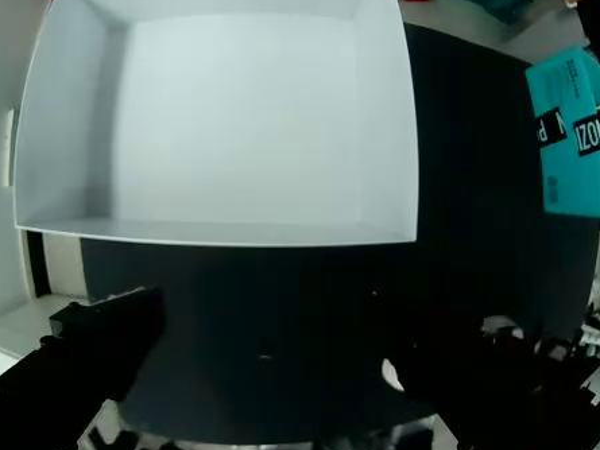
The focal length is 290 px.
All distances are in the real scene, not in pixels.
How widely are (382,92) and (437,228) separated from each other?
0.212 meters

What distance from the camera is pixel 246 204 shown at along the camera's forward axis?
0.341 m

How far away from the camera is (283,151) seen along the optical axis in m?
0.339

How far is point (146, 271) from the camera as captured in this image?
337 mm

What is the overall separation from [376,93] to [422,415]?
1.809 feet

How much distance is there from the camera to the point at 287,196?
0.346 meters

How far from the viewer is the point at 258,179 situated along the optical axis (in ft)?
1.114

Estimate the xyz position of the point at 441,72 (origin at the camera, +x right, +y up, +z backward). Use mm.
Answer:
(227, 225, -356)

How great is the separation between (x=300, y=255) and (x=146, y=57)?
13.48 inches

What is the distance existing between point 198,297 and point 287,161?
0.209 meters

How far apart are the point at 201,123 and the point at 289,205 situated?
150mm

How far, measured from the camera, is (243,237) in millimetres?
236

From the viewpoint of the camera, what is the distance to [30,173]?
0.199 meters

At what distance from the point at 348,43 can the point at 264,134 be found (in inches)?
6.94

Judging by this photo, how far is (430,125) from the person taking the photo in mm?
361

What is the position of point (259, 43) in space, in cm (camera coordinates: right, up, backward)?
(-4.8, 23.6, -31.7)

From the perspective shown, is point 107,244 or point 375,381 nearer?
point 107,244

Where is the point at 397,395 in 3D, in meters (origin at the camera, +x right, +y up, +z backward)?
(0.173, -0.293, -0.407)

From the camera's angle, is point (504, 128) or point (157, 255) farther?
point (504, 128)

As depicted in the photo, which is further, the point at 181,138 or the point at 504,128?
the point at 504,128

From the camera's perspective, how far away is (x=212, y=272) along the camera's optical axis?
34.8 cm
